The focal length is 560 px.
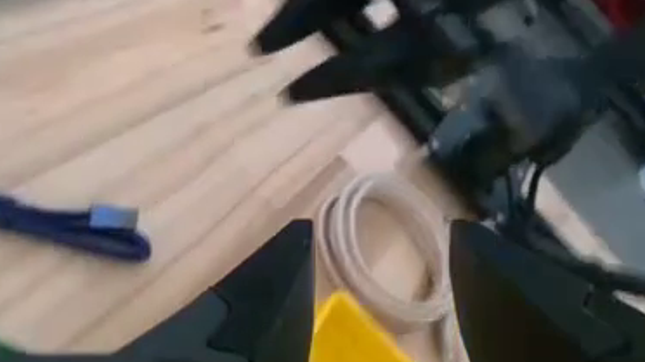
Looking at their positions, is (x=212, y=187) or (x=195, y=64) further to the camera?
(x=195, y=64)

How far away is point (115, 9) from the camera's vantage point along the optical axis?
460 millimetres

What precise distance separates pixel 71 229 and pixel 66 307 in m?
0.046

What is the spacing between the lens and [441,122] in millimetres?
638

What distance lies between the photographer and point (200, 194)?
0.420 meters

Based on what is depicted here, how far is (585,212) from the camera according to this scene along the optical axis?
2809 millimetres

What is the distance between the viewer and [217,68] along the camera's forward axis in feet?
1.630

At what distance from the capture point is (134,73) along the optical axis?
439 mm

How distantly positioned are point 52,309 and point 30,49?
188mm

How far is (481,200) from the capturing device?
60.9 centimetres

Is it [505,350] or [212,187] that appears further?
[212,187]

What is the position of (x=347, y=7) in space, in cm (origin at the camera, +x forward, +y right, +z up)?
(28.3, 1.3, 8.9)

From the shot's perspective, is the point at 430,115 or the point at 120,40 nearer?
the point at 120,40

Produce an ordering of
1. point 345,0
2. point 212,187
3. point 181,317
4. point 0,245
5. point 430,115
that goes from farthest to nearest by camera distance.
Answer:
1. point 430,115
2. point 212,187
3. point 0,245
4. point 345,0
5. point 181,317

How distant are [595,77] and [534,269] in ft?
1.664

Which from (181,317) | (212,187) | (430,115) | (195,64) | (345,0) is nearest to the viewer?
(181,317)

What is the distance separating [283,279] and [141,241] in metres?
0.308

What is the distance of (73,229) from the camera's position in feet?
1.125

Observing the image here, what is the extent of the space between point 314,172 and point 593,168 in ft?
9.987

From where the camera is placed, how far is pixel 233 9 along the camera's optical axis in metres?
0.553

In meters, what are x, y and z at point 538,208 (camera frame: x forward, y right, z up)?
(0.690, 0.267, -0.034)

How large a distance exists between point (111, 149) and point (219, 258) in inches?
4.22

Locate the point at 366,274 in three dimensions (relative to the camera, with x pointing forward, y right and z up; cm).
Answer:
(45.4, 3.6, -7.4)
